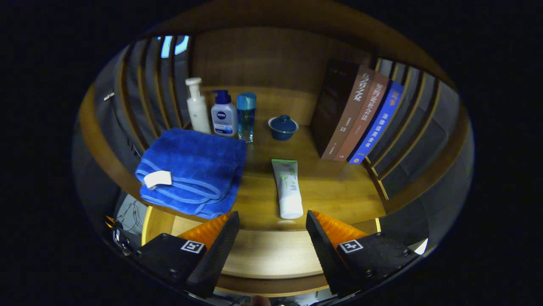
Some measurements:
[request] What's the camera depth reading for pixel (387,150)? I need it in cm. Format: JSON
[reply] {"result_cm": 25.4}
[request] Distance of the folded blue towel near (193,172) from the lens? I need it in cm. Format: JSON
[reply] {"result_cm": 17.9}
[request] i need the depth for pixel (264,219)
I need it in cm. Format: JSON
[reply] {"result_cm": 20.6}
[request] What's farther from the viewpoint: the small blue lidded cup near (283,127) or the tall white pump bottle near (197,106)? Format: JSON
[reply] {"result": "small blue lidded cup"}
